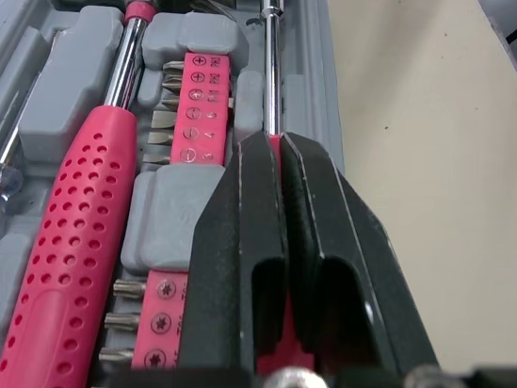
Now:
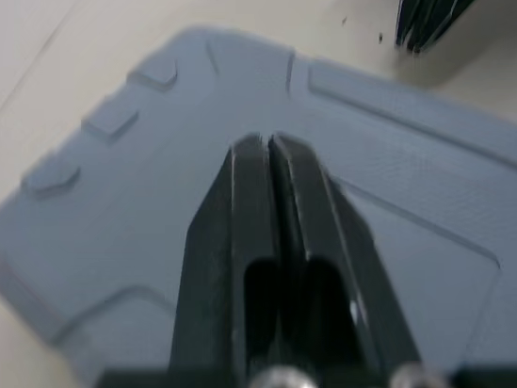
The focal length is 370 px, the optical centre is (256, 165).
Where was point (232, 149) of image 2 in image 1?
on the gripper
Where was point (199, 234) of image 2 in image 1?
on the gripper
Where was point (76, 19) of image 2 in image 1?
out of view
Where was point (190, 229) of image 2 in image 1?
on the gripper
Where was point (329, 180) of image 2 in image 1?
on the gripper
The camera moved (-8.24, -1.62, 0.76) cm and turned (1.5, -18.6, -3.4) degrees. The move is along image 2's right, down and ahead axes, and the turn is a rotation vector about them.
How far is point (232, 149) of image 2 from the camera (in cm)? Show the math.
In image 1: it moves with the camera, so can't triangulate
Estimated depth ≈ 8.8 cm
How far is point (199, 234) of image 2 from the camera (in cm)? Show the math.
In image 1: it moves with the camera, so can't triangulate
Estimated depth ≈ 6.3 cm
